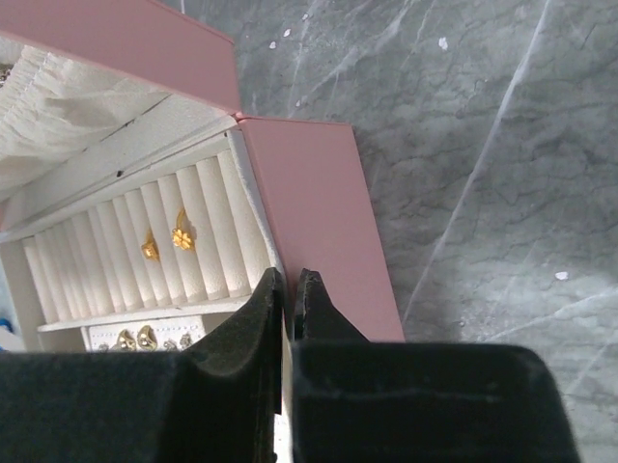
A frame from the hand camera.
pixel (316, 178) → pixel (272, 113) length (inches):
3.4
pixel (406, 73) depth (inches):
7.4
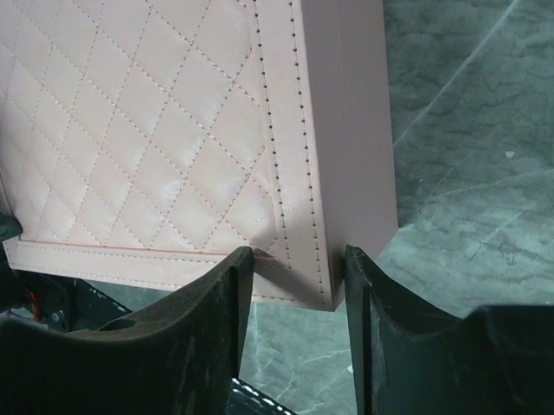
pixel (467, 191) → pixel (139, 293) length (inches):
12.3
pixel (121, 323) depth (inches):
3.1
